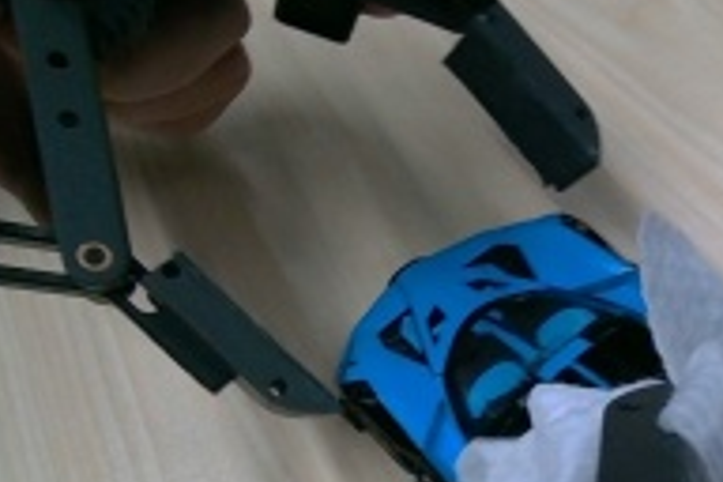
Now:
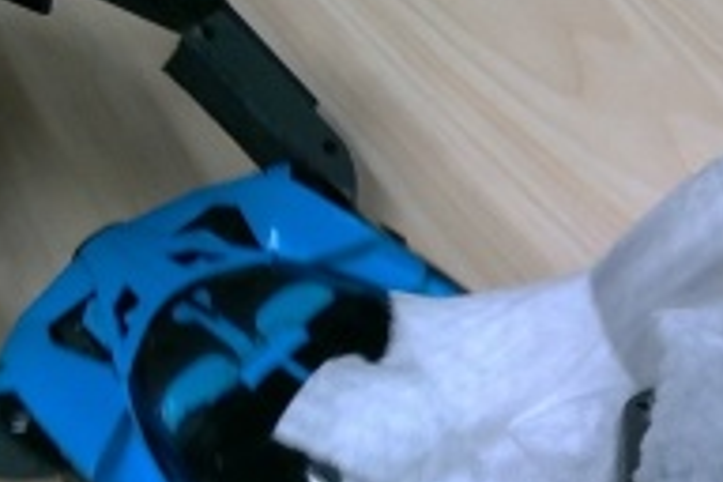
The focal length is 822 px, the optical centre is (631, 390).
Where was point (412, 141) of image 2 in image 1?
[639, 206]
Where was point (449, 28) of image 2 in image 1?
[665, 111]
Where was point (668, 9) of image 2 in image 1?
out of view
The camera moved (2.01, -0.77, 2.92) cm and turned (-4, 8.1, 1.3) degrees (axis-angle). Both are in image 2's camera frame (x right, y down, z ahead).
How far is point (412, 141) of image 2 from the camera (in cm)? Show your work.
Match in image 1: (639, 206)
Lens distortion: small
Without the rotation = (639, 206) rotated by (4, -8.1, -1.3) degrees = (516, 144)
Disparity in x = 516 - 412 = 104 px
Pixels from centre = 516 - 631 = -115 px
Depth = (focal length * move right - pixels from centre * move ahead) / disparity = (822 * 2.01 - (-115) * 2.92) / 104 = (1652.22 - (-335.8)) / 104 = 1988.02 / 104 = 19.1 cm
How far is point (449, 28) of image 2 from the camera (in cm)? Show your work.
Match in image 1: (665, 111)
Lens distortion: small
Without the rotation = (665, 111) rotated by (4, -8.1, -1.3) degrees = (541, 44)
Disparity in x = 541 - 449 = 92 px
Pixels from centre = 541 - 631 = -90 px
Depth = (focal length * move right - pixels from centre * move ahead) / disparity = (822 * 2.01 - (-90) * 2.92) / 92 = (1652.22 - (-262.8)) / 92 = 1915.02 / 92 = 20.8 cm
